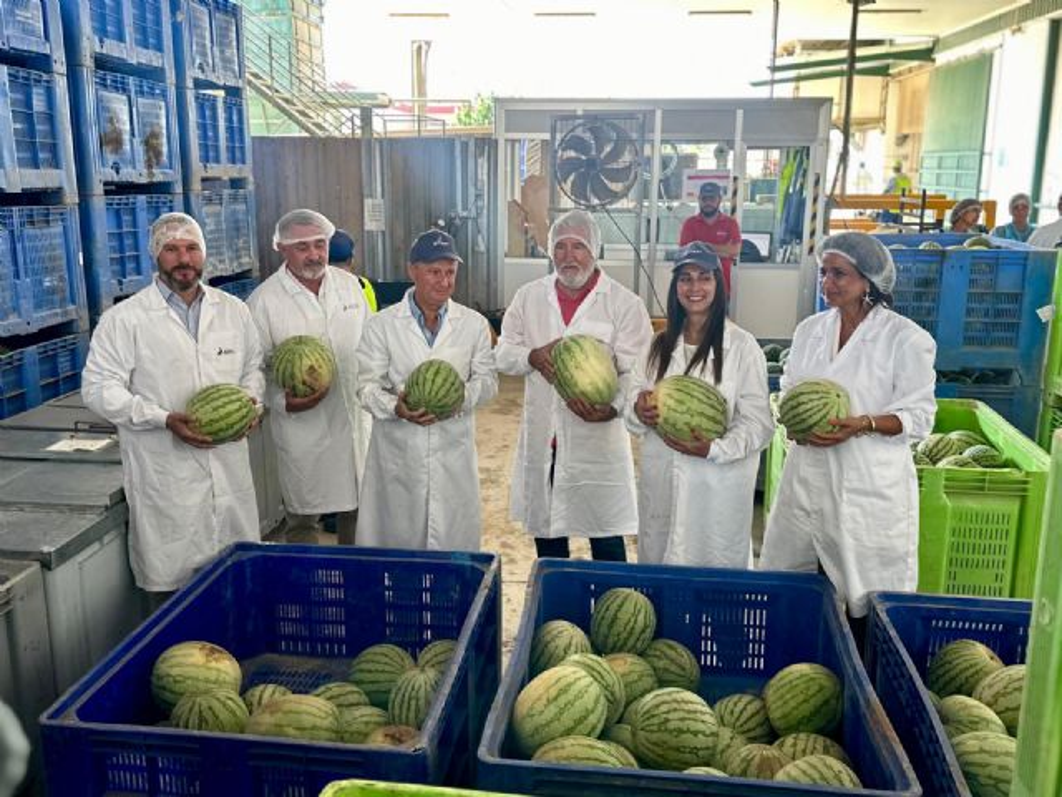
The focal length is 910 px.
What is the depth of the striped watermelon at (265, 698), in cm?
231.8
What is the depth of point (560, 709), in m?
1.989
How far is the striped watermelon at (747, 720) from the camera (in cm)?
222.9
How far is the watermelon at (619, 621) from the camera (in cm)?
245.3
